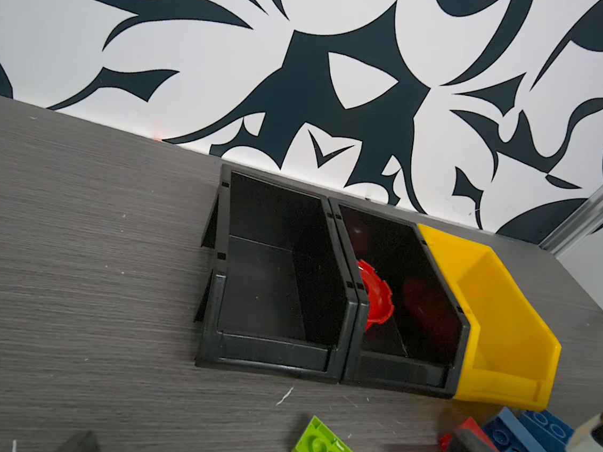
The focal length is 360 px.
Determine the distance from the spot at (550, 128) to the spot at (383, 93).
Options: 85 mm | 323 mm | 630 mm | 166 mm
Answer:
323 mm
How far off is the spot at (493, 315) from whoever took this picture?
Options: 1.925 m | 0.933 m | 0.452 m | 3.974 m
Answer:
0.452 m
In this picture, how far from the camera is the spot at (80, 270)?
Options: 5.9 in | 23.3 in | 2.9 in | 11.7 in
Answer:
11.7 in
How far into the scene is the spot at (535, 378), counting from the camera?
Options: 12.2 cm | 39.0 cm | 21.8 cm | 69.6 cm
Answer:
39.0 cm
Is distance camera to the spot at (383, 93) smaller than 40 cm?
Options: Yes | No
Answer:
No
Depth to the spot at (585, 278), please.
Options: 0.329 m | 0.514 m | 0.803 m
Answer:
0.803 m
